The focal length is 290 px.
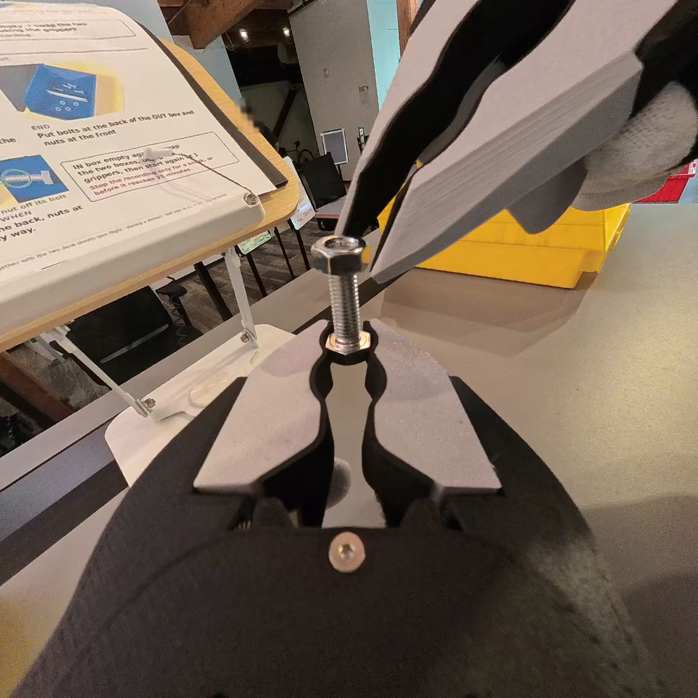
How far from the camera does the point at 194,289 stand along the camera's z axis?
3.81 metres

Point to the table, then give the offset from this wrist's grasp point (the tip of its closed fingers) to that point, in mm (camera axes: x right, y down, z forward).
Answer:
(567, 378), offset (189, 36, 111)

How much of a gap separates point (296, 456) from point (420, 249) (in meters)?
0.06

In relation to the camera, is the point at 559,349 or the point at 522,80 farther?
the point at 559,349

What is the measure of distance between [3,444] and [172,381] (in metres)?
1.94

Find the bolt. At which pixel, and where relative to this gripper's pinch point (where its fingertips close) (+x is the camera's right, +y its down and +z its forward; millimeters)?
(344, 303), offset (-2, -5, -44)

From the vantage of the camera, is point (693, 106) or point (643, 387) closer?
point (693, 106)

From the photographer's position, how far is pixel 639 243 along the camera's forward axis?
1.293 ft

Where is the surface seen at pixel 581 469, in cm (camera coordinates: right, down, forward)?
(15.6, 8.1, 19.7)

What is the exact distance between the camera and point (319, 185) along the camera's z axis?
293.7cm

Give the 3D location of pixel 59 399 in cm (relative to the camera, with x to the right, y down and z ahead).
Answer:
(-199.4, 34.7, 202.0)

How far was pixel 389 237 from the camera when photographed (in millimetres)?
80

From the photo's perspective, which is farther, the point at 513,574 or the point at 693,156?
the point at 693,156

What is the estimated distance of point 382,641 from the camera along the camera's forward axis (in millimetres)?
40

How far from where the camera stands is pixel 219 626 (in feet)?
0.14

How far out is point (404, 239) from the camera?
0.259 ft

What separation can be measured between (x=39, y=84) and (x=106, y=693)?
1.246ft

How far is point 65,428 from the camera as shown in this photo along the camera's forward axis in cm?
34.8

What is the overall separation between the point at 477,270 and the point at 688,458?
0.29 meters
